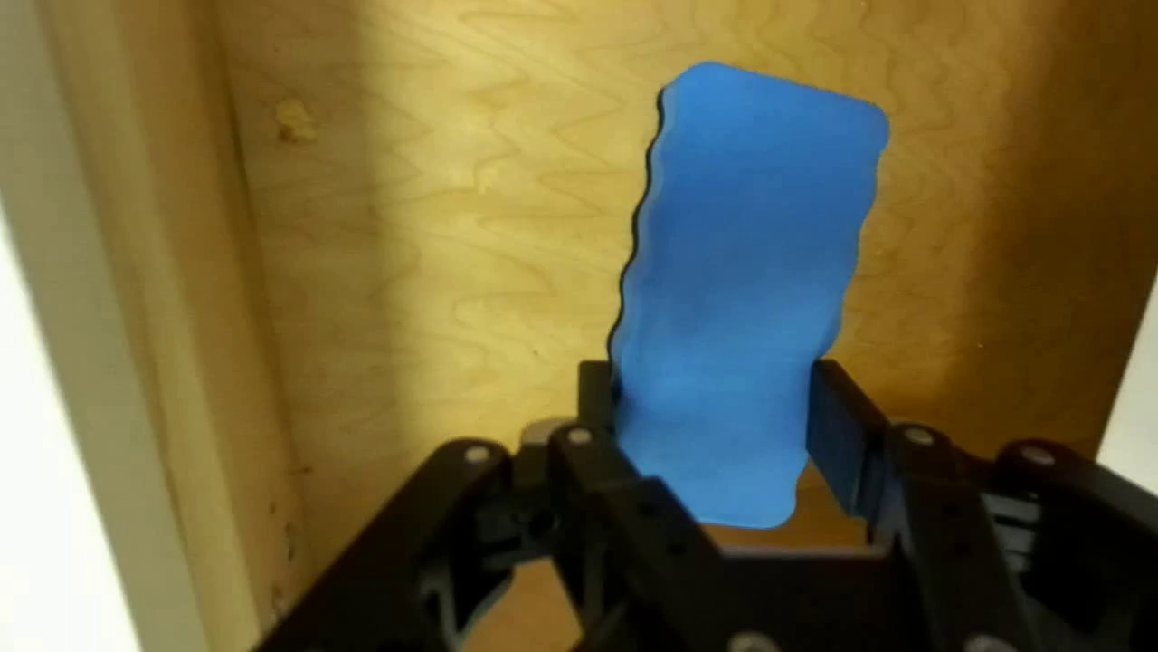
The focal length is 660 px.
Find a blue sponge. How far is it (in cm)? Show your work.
Location: (770, 143)
Opposite edges: (624, 272), (838, 321)
Span in pixels = √((838 - 624)² + (321 - 272)²) = 220 px
Physical span ≈ 5.3 cm
Depth = focal length · physical span / span in pixels = 660 · 5.3 / 220 = 15.9 cm
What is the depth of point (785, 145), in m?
0.152
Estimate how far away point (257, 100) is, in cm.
21.3
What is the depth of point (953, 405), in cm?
35.4
